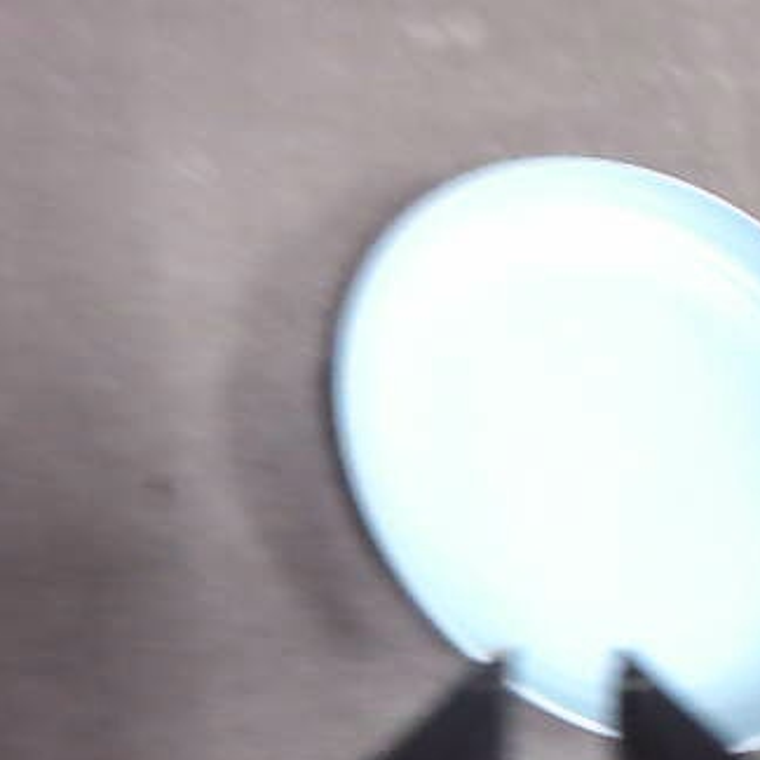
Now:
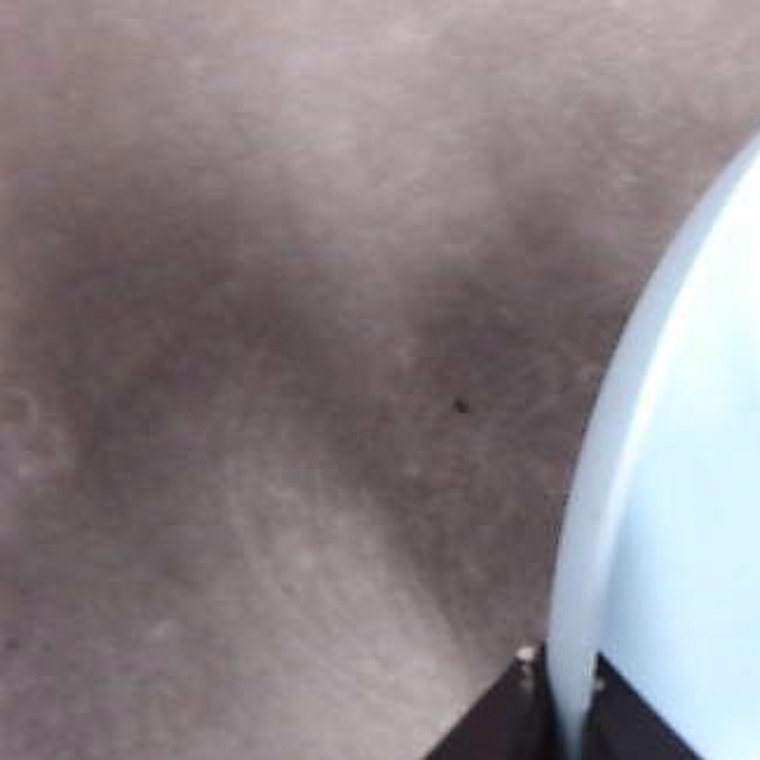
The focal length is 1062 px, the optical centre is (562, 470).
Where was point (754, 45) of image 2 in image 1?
out of view
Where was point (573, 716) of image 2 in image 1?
on the gripper
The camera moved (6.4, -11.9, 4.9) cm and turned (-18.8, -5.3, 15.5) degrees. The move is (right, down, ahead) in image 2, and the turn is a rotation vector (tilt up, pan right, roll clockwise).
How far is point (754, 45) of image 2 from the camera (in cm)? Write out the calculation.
In image 1: out of view, so can't triangulate
Depth by eye ≈ 32.2 cm
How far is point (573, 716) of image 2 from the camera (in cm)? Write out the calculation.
In image 1: it moves with the camera, so can't triangulate
Depth by eye ≈ 11.3 cm
